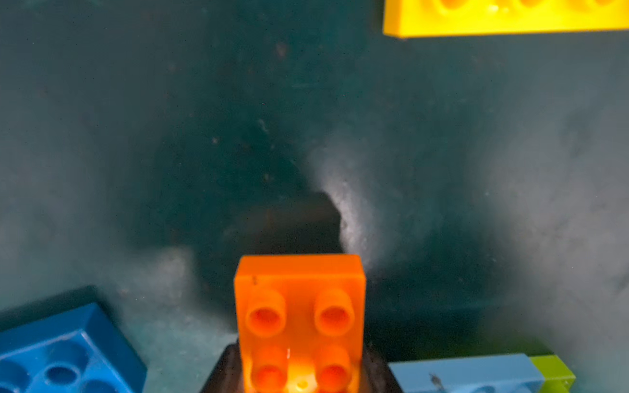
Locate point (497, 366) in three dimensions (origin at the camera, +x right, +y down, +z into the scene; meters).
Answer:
(0.065, 0.056, 0.118)

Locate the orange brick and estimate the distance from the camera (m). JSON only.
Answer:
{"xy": [298, 294], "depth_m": 0.077}

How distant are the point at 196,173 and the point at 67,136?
0.028 m

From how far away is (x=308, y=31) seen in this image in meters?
0.069

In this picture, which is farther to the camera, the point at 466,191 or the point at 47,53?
the point at 466,191

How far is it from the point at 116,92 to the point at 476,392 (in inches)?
5.40

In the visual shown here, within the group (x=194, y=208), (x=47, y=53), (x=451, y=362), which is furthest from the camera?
(x=451, y=362)

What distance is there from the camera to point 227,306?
0.324ft

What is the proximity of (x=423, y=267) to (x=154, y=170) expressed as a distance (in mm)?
83

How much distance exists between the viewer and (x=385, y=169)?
88 millimetres

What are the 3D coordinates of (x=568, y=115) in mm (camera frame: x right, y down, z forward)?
(70, -21, 90)

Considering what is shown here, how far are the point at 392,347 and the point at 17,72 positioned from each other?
0.424ft

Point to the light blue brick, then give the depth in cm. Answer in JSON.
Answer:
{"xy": [466, 385], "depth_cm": 11.0}

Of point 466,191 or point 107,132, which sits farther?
point 466,191

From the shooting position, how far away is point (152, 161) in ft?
0.249

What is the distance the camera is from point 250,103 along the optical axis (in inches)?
2.91

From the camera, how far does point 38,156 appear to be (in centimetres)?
7.1

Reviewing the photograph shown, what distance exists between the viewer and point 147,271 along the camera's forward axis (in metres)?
0.089

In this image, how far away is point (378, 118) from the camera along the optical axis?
81 millimetres
